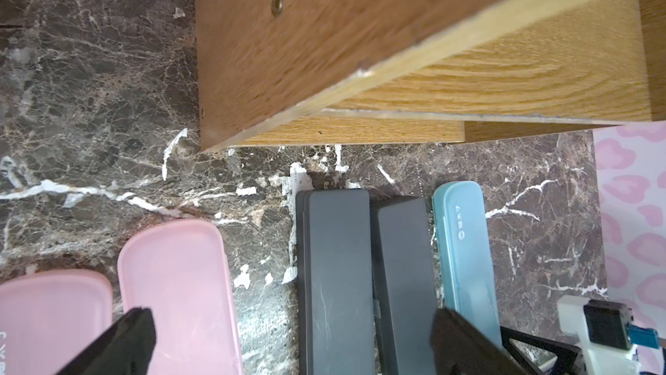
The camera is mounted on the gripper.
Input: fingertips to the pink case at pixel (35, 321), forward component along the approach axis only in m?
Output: 0.056 meters
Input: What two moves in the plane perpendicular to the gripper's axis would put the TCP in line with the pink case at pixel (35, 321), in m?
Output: left: 0.155 meters / down: 0.078 meters
